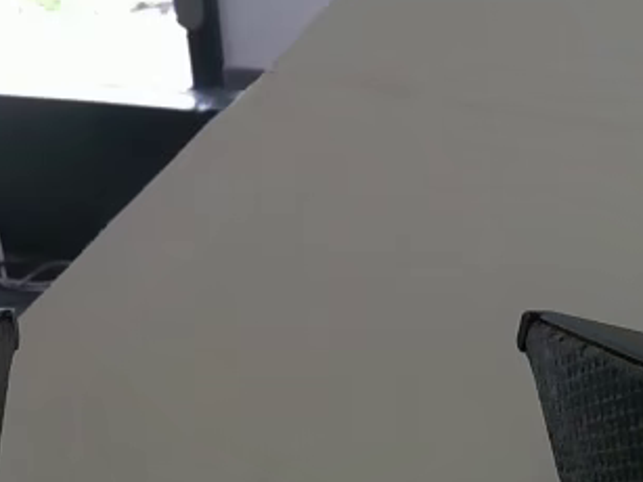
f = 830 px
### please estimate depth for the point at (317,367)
Maybe 0.222 meters.

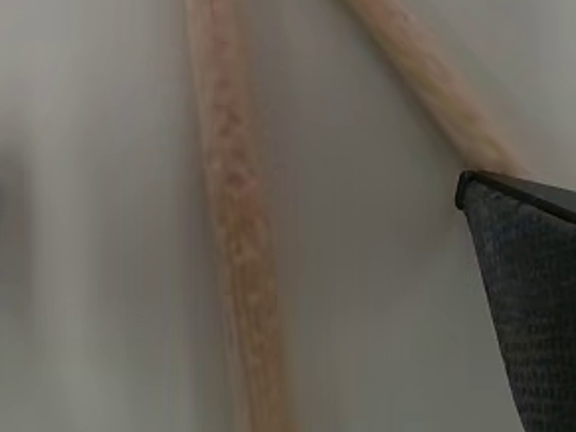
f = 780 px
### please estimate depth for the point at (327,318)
Maybe 0.105 meters.

